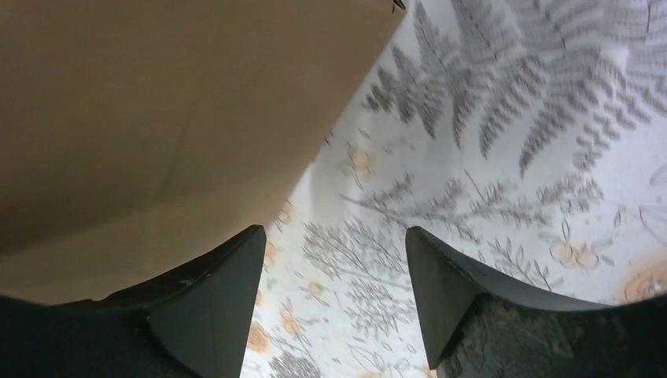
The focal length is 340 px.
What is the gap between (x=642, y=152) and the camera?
0.437 ft

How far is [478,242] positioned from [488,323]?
10.8 centimetres

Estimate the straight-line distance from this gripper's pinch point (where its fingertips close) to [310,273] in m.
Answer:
0.082

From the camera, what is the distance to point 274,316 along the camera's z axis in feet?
0.811

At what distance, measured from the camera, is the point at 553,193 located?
0.493 ft

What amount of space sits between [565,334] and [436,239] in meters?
0.077

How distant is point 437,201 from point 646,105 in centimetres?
8.9

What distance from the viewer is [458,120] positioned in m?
0.159

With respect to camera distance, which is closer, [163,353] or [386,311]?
[163,353]

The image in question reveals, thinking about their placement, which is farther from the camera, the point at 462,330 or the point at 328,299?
the point at 328,299

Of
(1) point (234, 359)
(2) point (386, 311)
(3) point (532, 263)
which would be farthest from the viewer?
(2) point (386, 311)

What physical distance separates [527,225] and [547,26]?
0.281 ft

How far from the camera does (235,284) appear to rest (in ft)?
0.358

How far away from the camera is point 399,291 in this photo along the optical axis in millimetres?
197

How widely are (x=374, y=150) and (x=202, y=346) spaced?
0.126m

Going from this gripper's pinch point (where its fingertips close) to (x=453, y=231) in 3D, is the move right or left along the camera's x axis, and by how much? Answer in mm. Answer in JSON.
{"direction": "right", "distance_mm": 61}

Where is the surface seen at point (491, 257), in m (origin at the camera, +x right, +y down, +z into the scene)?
(0.078, 0.032, 0.169)

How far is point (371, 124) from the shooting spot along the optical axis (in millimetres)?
178

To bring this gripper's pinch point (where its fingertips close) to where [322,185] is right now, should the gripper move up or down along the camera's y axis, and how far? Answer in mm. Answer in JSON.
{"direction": "up", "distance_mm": 23}

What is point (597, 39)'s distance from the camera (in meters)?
0.130

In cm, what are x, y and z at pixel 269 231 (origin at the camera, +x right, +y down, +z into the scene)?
(-4.5, 2.5, 22.7)

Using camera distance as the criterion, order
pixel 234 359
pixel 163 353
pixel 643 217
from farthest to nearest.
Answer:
pixel 643 217, pixel 234 359, pixel 163 353

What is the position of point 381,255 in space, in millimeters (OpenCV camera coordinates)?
(26, 36, 196)

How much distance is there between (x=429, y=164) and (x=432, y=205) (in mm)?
21

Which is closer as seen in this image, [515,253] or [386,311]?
[515,253]

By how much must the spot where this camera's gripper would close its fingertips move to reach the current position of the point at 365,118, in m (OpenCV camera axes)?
(0.016, -0.057, 0.029)

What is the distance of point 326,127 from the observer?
18.4cm
